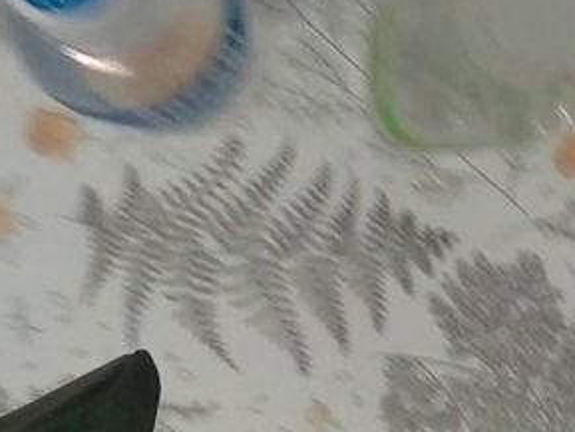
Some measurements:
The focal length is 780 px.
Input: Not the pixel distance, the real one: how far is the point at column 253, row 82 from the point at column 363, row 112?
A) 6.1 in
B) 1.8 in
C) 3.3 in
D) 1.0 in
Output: B
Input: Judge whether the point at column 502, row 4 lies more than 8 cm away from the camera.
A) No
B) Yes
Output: B
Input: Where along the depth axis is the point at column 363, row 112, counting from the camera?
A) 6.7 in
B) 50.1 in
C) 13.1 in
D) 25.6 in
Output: C
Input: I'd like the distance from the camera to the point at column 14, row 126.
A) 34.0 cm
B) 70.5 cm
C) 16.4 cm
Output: A
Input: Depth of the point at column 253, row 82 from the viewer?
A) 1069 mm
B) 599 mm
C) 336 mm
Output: C
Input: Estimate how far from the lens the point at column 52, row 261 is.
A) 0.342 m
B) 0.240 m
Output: A
